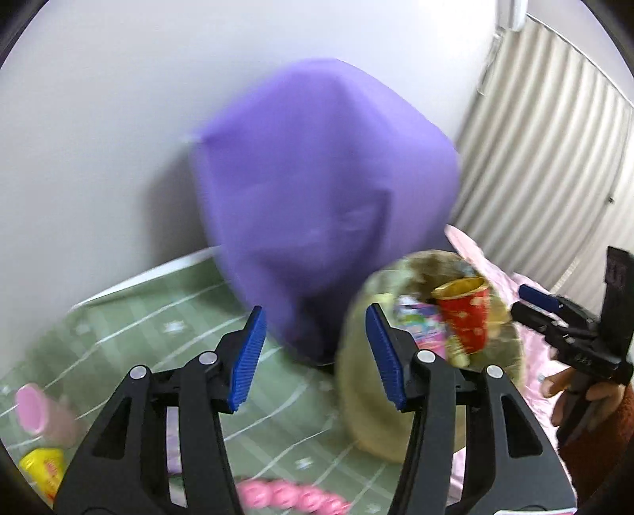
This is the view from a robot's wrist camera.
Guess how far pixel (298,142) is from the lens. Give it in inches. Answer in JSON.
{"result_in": 8.2}
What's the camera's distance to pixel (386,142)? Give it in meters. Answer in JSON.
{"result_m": 0.270}
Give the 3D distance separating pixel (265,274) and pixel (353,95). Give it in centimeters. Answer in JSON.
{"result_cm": 21.6}
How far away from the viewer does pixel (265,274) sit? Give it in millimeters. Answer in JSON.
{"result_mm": 240}
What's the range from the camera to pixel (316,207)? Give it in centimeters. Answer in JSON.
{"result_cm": 25.7}
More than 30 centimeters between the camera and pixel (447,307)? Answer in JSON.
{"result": false}
